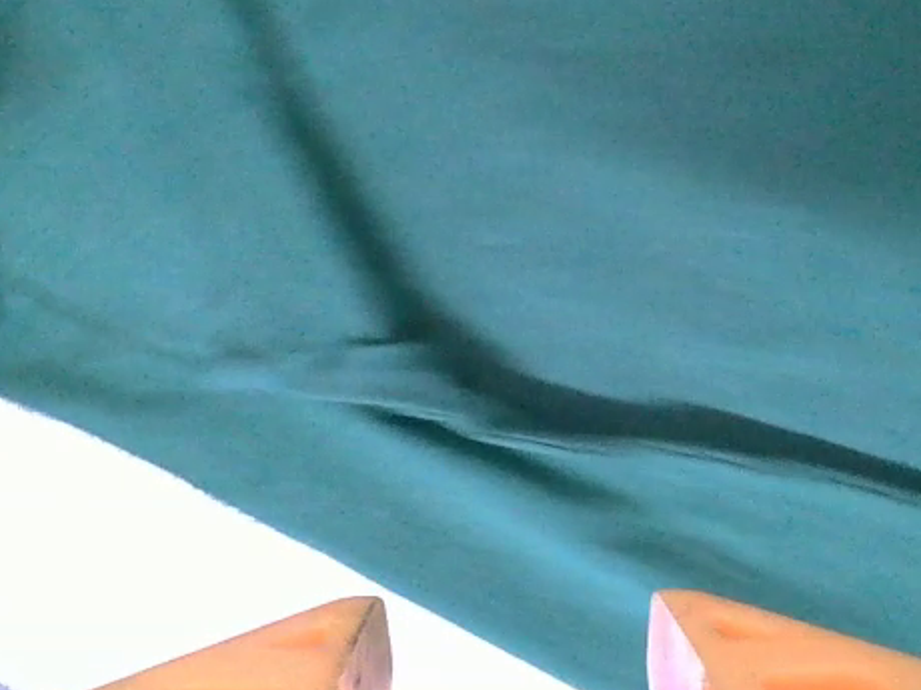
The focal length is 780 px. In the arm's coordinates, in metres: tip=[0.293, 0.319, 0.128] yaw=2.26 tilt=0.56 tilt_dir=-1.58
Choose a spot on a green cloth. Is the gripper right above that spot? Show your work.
Green cloth: at (577, 233)
Spot straight below the gripper: (709, 438)
Gap right in the image ≈ -0.033 m
Gap up in the image ≈ 0.051 m
Image right, in the arm's axes = (cos(yaw), sin(yaw)) = (cos(2.26), sin(2.26)) = (-0.636, 0.772)
Image up, in the arm's axes = (-sin(yaw), cos(yaw)) = (-0.772, -0.636)
Move = gap right × image right + gap up × image up = -0.033 × (-0.636, 0.772) + 0.051 × (-0.772, -0.636) = (-0.018, -0.058) m
New position = tip + move = (0.293, 0.319) + (-0.018, -0.058) = (0.275, 0.261) m
Length of the move = √((-0.018)² + (-0.058)²) = 0.061 m
Lined up (within 0.02 m)? 0.061 ≥ 0.02, so no
